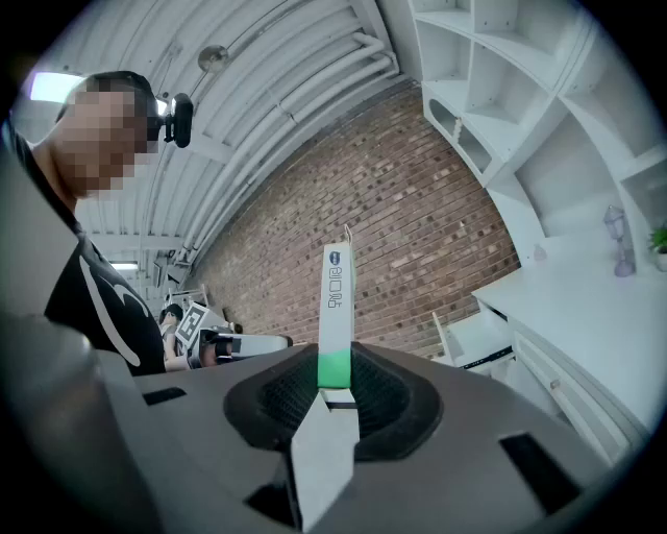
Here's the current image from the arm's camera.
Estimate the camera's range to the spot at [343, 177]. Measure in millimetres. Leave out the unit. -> 1204
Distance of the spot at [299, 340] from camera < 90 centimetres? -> No
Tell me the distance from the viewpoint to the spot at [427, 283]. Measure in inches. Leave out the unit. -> 37.2
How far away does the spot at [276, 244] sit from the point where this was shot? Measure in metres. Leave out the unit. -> 1.544
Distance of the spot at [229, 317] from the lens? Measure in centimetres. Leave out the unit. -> 205.0
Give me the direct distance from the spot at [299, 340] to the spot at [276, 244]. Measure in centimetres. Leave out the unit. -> 98.5
